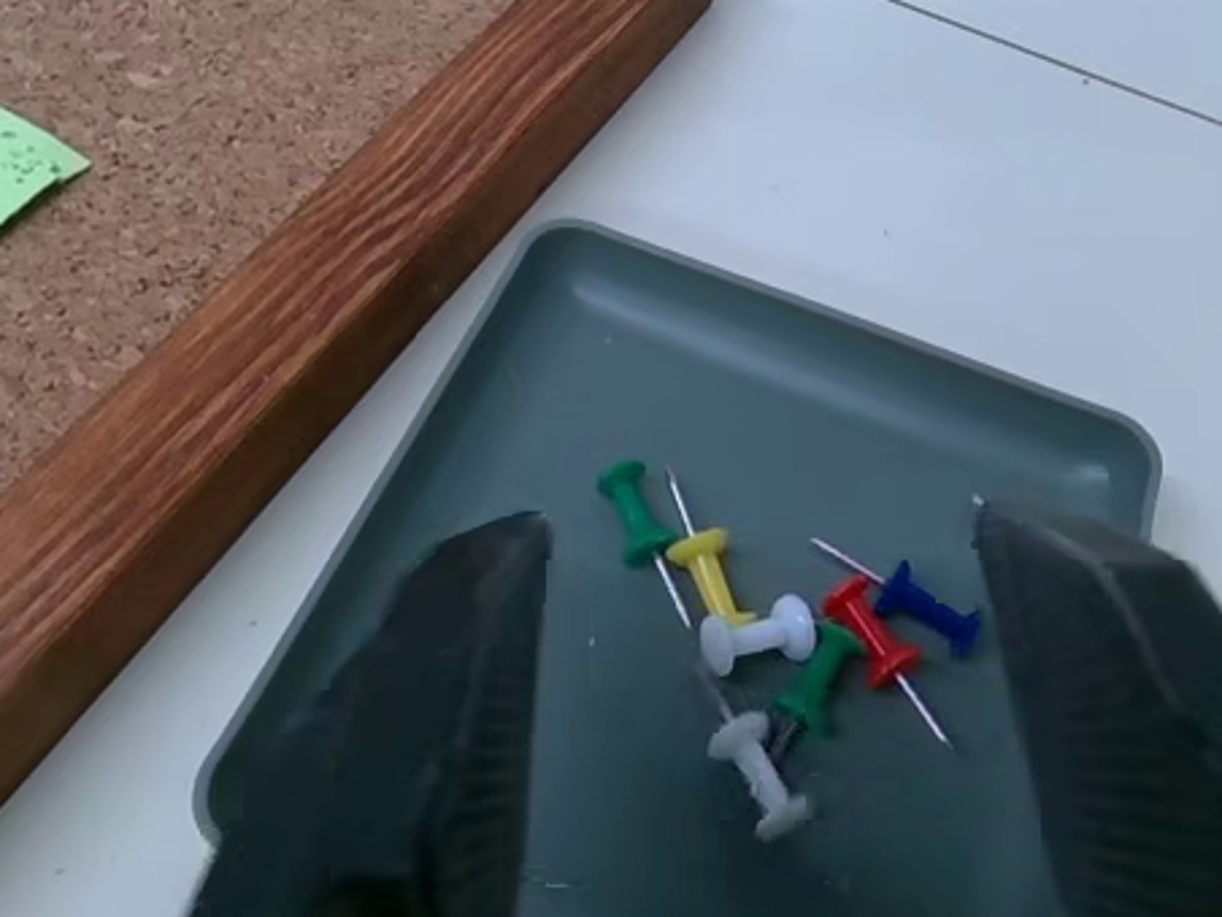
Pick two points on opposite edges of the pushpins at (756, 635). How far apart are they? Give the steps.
Actual size ≈ 1.5 cm
Endpoints: (700, 647), (814, 624)
Size in the image = √((814 - 700)² + (647 - 624)²) = 116 px
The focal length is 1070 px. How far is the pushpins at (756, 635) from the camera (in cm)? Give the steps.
Distance = focal length × actual size / size in the image = 1070 × 1.5 / 116 = 13.8 cm
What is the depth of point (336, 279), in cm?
14.0
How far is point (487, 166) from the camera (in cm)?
15.2
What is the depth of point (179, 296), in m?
0.140
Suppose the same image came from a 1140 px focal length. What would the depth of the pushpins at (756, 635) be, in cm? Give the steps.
Distance = focal length × actual size / size in the image = 1140 × 1.5 / 116 = 14.7 cm
